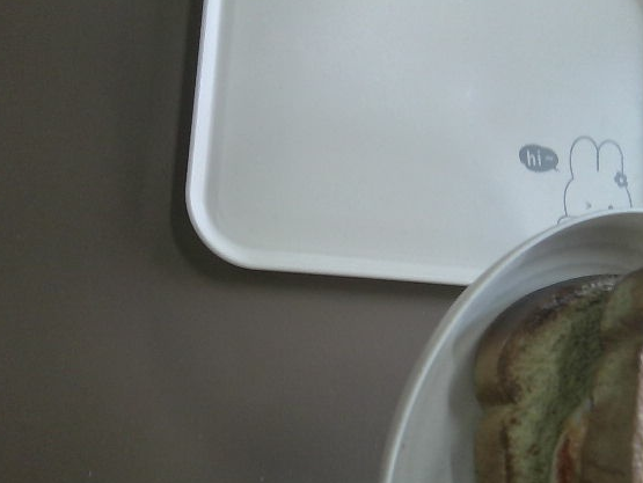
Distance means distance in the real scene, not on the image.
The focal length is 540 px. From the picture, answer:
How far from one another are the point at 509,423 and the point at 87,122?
220mm

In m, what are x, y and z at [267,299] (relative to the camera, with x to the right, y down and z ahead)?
(-0.027, 0.029, 0.272)

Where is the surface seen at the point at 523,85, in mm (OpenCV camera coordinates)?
(124, -96, 328)

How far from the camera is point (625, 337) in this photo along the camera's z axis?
152 millimetres

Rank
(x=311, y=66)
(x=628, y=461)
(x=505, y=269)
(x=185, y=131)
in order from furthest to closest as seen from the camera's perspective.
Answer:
(x=311, y=66), (x=185, y=131), (x=505, y=269), (x=628, y=461)

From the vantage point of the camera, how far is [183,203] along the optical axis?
264 millimetres

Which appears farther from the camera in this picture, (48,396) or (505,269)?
(48,396)

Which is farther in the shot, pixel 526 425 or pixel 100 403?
pixel 100 403

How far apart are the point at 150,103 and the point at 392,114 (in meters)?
0.127

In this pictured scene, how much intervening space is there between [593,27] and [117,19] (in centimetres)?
29.2

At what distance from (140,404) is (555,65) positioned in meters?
0.310

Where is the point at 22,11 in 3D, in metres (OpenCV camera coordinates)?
(-0.136, -0.105, 0.251)

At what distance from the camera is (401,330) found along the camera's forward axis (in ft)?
0.956

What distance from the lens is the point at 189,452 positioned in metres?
0.255

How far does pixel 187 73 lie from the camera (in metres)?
0.270

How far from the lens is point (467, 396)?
0.176 meters

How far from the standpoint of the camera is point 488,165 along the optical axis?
31.5 centimetres

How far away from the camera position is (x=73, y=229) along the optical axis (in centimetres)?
24.9

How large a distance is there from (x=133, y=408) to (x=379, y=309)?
130mm

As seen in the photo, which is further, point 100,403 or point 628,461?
point 100,403

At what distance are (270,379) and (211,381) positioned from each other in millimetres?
29

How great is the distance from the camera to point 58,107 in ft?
0.825

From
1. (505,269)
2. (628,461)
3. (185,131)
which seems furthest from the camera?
(185,131)
